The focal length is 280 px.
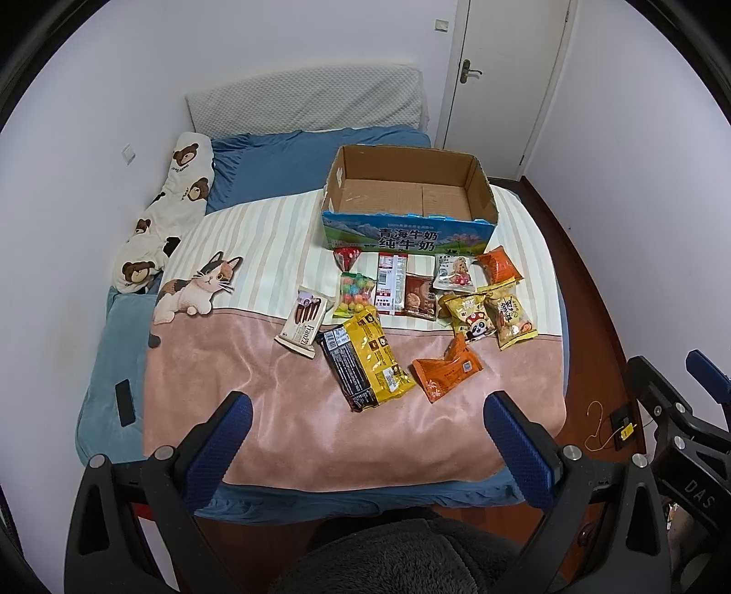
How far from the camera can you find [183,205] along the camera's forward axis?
1.039 metres

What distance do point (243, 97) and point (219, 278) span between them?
1.342m

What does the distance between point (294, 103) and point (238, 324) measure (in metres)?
1.422

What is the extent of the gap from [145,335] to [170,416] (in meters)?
0.571

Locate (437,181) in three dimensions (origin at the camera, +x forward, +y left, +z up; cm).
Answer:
(62.6, -17.0, 32.1)

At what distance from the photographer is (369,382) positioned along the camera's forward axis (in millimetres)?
444

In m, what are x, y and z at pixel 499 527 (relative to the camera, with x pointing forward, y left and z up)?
(0.838, -0.564, -0.933)

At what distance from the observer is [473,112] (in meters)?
1.448

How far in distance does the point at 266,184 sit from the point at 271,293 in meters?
0.861

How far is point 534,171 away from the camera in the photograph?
5.547 ft

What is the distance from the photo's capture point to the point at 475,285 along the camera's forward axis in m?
0.509

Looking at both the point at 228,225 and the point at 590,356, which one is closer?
the point at 228,225

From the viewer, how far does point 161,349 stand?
465 mm

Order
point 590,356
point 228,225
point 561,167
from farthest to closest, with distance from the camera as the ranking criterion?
point 561,167, point 590,356, point 228,225

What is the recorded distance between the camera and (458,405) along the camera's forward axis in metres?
0.440

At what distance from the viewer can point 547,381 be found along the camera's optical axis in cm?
45.0

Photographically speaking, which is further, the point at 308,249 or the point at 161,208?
the point at 161,208

